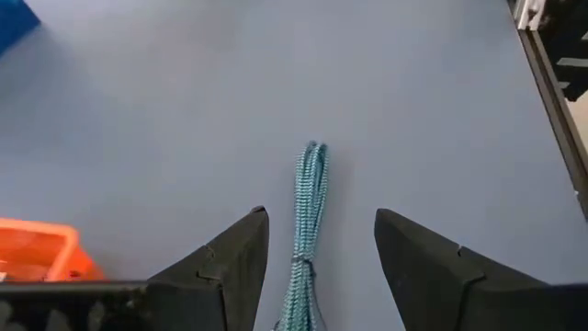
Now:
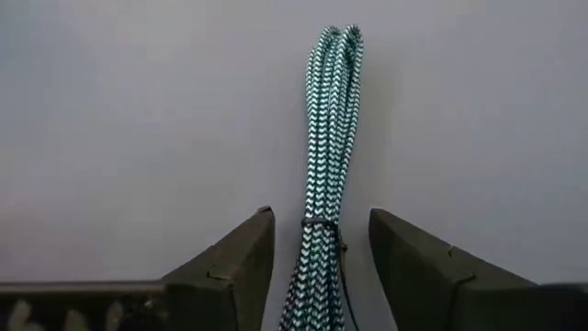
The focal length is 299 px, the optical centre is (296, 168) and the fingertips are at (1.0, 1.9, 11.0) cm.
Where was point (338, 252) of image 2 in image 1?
[312, 278]
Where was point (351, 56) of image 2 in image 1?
[322, 158]
